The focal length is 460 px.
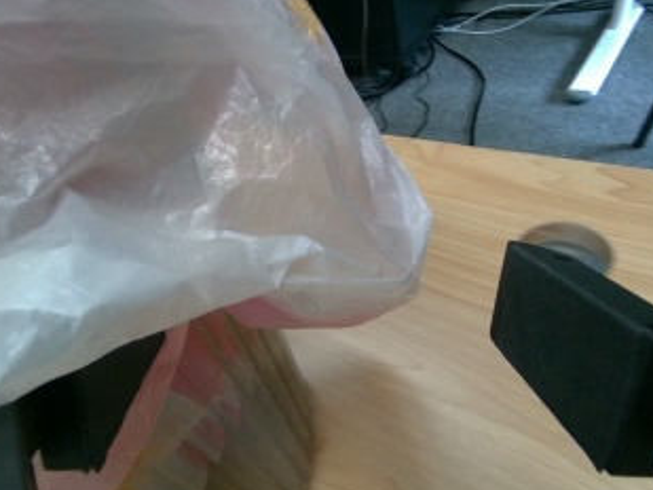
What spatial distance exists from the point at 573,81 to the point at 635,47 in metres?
0.27

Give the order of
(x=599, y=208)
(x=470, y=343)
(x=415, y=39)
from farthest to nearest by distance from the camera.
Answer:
1. (x=415, y=39)
2. (x=599, y=208)
3. (x=470, y=343)

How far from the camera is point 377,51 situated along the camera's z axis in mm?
1500

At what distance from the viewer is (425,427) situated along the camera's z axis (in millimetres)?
233

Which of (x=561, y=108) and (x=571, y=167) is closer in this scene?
(x=571, y=167)

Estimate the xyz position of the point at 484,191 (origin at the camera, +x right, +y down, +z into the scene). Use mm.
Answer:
(110, -38, 334)

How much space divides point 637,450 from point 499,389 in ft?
0.59

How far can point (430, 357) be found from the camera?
25.8 centimetres

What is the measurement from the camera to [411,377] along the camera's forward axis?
0.25 m

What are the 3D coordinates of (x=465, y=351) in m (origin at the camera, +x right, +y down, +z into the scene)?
(0.075, 0.058, 0.256)

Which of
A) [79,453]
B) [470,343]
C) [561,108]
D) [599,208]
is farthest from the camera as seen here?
[561,108]

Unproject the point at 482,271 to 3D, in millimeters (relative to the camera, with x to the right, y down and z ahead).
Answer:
(94, 16, 289)

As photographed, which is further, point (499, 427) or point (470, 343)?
point (470, 343)

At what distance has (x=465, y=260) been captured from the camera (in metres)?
0.30

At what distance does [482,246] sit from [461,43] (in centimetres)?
161.3

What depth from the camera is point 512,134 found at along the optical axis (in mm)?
1298

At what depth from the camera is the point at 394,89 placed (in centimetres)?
159.4

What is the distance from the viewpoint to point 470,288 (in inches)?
11.12

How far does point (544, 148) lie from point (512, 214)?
103.7 centimetres

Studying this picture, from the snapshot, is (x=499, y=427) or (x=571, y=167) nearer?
(x=499, y=427)

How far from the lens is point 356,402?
0.819 feet

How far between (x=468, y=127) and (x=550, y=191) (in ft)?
3.67

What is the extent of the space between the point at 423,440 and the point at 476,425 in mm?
26
